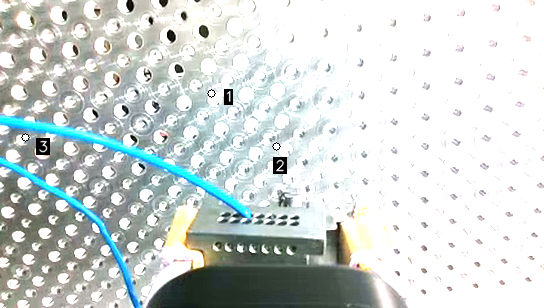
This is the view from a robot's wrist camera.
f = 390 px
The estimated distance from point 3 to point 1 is 12.3 cm.
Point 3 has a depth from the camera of 25.0 cm.
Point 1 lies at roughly 24.9 cm from the camera.
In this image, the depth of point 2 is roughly 26.2 cm.
